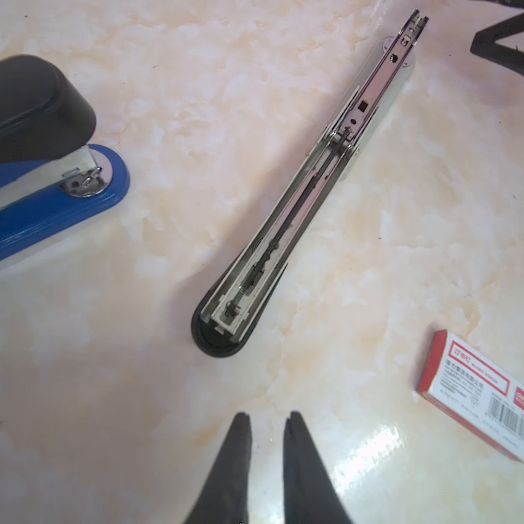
**To open up space between the gripper and the closed staple box located at (x=477, y=394), which way should the gripper move sideways?
A) left
B) right**
A) left

**Does the opened stapler fall outside a 8.8cm radius around the gripper's fingertips?
A) No
B) Yes**
B) Yes

**If the closed staple box located at (x=477, y=394) were slid to the opened stapler, which way would it move in the image, down or up?
A) down
B) up**
B) up

